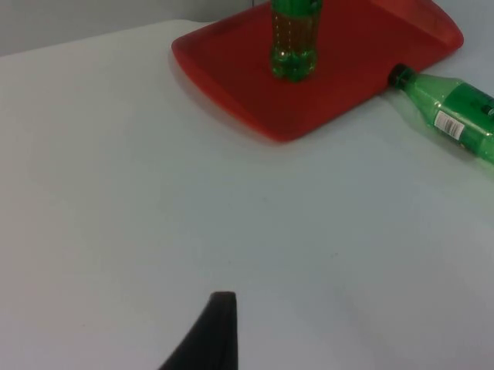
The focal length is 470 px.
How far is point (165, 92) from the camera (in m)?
0.63
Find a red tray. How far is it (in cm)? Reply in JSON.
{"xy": [367, 36], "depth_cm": 70.2}
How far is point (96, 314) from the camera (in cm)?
42.5
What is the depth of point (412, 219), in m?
0.49
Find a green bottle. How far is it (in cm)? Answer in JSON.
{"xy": [455, 108], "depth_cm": 52.7}
